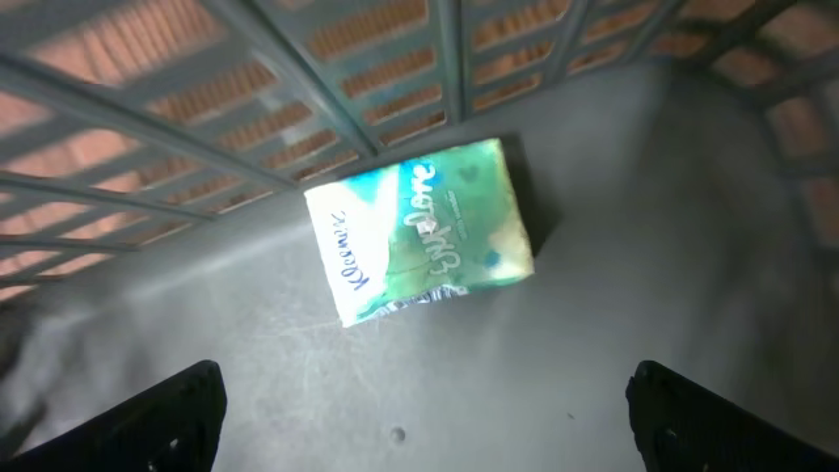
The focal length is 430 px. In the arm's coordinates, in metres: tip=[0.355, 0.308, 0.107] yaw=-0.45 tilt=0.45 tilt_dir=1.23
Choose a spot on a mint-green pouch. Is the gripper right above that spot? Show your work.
Mint-green pouch: pixel (424, 243)
Where the gripper would land: (429, 316)
Error right in the image ≈ -0.002 m
Error up in the image ≈ 0.031 m
Image right, in the arm's axes = (cos(yaw), sin(yaw)) = (cos(-0.45), sin(-0.45)) = (0.900, -0.435)
Image up, in the arm's axes = (-sin(yaw), cos(yaw)) = (0.435, 0.900)
Move = error right × image right + error up × image up = -0.002 × (0.900, -0.435) + 0.031 × (0.435, 0.900) = (0.012, 0.029) m
Goal = tip + move = (0.355, 0.308) + (0.012, 0.029) = (0.367, 0.337) m
Distance to move = √(0.012² + 0.029²) = 0.031 m
Lined up (within 0.02 m)? 0.031 ≥ 0.02, so no
